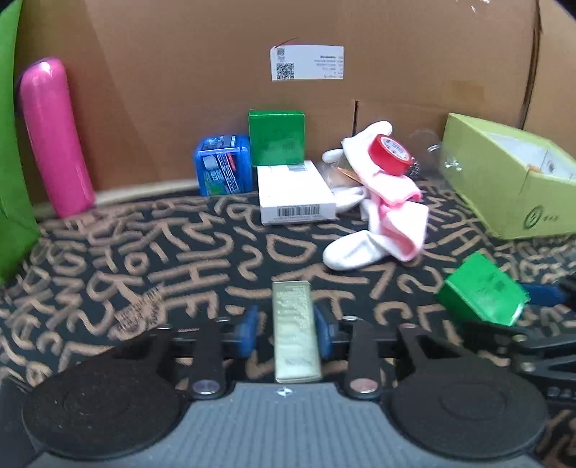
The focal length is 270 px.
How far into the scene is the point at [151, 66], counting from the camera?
I'd estimate 0.211 m.

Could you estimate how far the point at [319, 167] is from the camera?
The depth is 0.311 m.

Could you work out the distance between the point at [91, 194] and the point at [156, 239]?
That's roughly 0.138 m.

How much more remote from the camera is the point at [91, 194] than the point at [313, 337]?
Estimated 0.145 m.

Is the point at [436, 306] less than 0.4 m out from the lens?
yes

